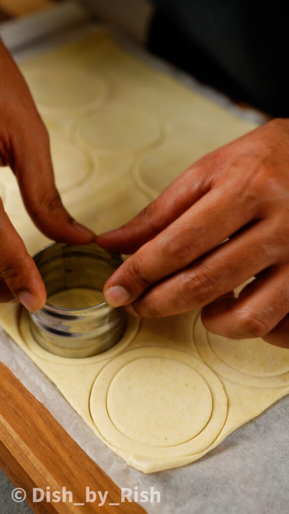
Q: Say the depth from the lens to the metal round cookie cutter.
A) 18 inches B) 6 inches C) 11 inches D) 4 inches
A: A) 18 inches
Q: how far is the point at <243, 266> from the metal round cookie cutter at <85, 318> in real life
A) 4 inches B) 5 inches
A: A) 4 inches
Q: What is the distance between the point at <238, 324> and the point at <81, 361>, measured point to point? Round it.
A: 4 inches
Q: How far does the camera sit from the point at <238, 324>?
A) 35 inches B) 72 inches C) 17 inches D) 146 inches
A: C) 17 inches
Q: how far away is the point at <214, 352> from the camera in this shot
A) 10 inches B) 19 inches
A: B) 19 inches
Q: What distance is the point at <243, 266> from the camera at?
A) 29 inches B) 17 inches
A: B) 17 inches
